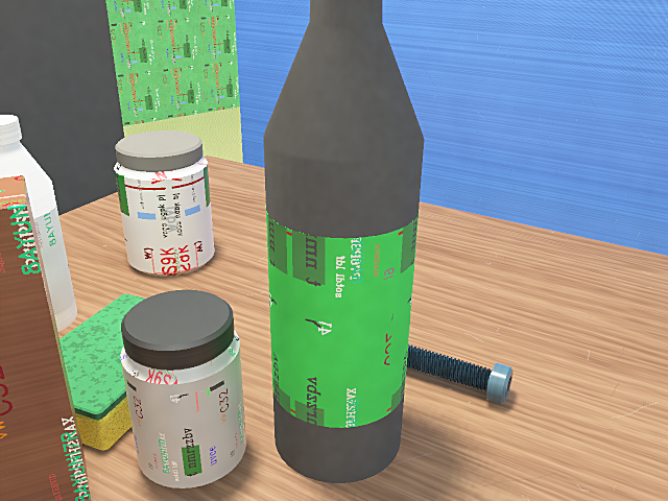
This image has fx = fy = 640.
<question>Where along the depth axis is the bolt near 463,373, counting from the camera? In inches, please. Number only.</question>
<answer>16.4</answer>
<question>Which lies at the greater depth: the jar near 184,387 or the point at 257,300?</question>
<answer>point at 257,300</answer>
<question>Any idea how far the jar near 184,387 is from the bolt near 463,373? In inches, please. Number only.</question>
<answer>7.5</answer>
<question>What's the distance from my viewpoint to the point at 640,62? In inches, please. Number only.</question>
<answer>25.1</answer>
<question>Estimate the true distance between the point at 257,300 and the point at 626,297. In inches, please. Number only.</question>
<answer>12.2</answer>
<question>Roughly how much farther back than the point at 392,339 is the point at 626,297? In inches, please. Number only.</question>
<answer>8.4</answer>
